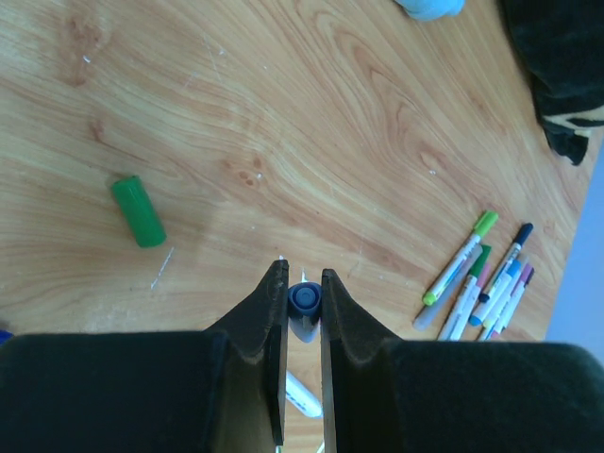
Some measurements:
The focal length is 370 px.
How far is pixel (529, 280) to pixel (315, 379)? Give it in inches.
15.6

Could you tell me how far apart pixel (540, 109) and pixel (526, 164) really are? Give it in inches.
2.6

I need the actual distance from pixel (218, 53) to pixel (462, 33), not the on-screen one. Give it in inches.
9.4

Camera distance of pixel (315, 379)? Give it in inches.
10.2

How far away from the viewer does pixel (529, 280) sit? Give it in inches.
20.1

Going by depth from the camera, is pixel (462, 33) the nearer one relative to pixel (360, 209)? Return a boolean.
False

